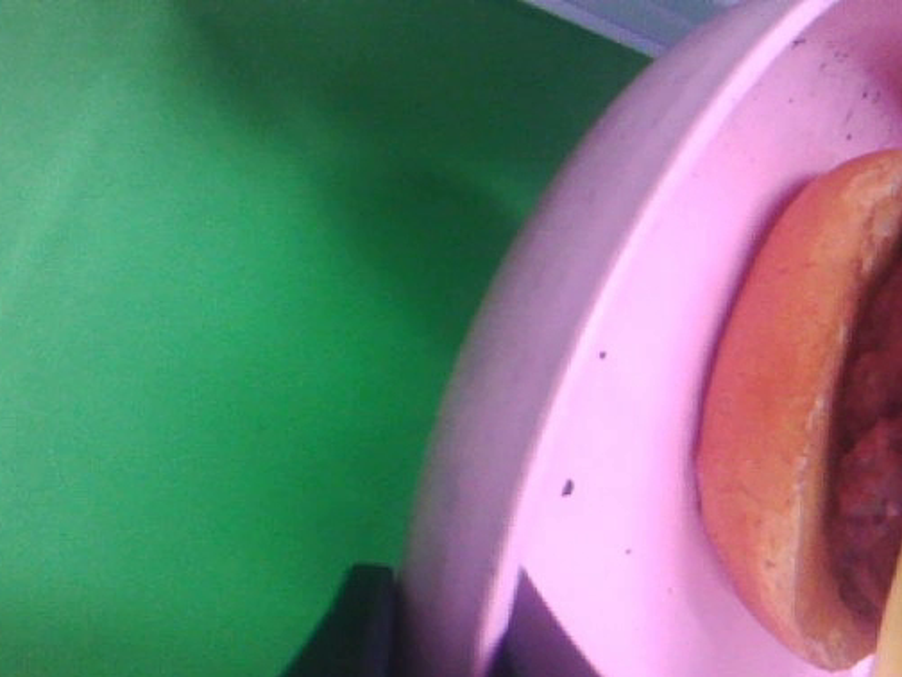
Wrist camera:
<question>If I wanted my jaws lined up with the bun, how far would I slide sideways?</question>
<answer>The lateral move that lines the hand up with the bun is 5.9 centimetres right.</answer>
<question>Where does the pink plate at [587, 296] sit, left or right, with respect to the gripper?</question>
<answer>With respect to the fingers, the pink plate is located on the right.</answer>
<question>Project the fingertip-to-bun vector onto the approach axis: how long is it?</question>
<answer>Projected onto the approach axis, the distance from the fingertips to the bun comes to 4.3 centimetres.</answer>
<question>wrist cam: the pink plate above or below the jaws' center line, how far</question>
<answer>In the gripper's frame, the pink plate sits relative to its pointing line, up or down, at 4.9 centimetres up.</answer>
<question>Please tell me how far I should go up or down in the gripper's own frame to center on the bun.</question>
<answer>On the wrist cam picture, the bun is away from where the fingers aim, vertically, by 1.7 centimetres up.</answer>
